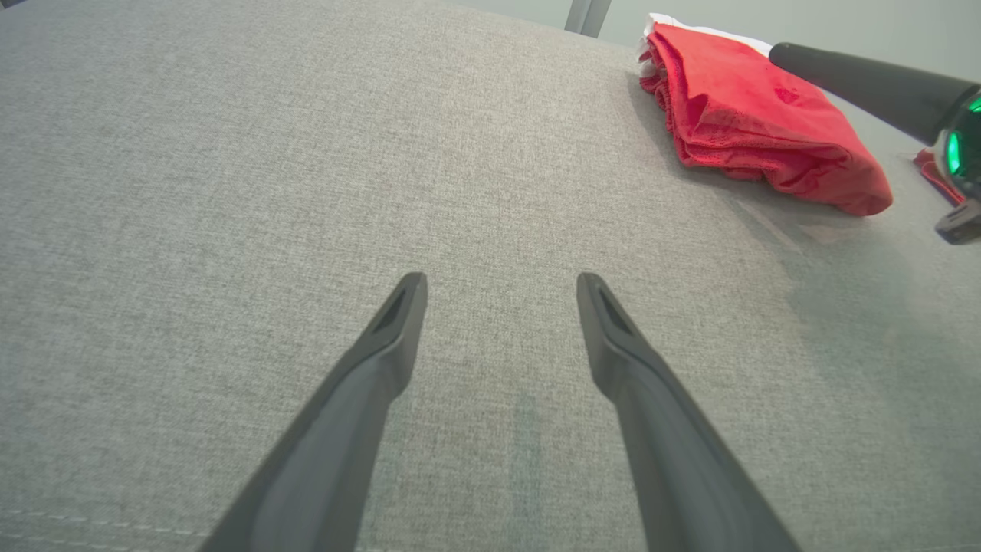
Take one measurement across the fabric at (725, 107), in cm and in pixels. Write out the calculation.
Actual span ~ 15.5 cm
Edges: (640, 82), (864, 148)
Span in pixels = sqrt((864 - 640)**2 + (148 - 82)**2) = 234 px
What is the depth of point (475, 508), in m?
0.123
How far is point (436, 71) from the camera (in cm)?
25.2
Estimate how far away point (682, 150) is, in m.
0.228
